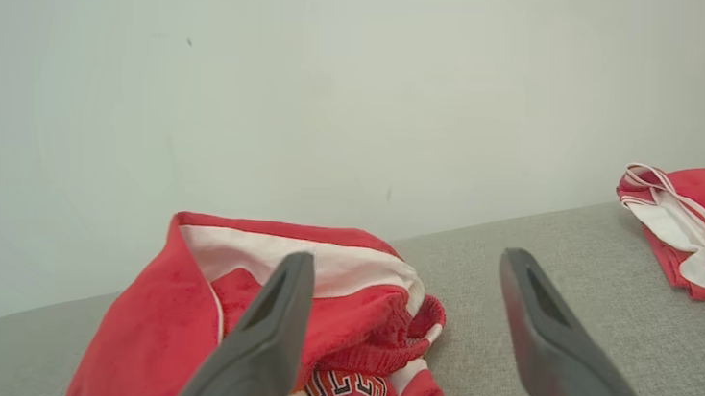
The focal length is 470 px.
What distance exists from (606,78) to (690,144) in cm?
13.2

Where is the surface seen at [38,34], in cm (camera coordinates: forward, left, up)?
(67.5, 39.4, 20.6)

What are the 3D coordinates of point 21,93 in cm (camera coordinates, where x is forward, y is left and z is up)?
(70.8, 43.9, 13.7)

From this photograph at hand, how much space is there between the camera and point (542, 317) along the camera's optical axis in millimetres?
83

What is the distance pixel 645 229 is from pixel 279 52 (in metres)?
0.456

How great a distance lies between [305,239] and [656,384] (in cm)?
19.2

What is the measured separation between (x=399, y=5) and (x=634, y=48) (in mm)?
269

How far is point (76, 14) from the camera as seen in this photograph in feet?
2.144

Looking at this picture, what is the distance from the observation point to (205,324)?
0.199m

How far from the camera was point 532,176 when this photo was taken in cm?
57.3

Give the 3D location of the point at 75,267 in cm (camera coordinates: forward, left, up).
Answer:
(78.3, 42.6, -11.0)

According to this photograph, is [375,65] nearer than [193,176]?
Yes

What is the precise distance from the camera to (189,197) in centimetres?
69.6

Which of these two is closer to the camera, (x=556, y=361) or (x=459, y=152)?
(x=556, y=361)

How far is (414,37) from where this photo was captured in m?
0.561

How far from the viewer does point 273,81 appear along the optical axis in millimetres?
617

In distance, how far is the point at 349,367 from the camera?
0.737 feet

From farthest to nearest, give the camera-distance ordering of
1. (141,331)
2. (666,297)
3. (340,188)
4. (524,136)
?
(340,188), (524,136), (666,297), (141,331)

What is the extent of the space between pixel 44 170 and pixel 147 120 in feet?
0.628

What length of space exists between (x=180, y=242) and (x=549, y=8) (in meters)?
0.475

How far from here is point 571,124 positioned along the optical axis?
1.780 feet

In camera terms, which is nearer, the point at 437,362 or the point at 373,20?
the point at 437,362

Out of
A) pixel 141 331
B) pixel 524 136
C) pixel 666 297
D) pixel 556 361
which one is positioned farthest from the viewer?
pixel 524 136
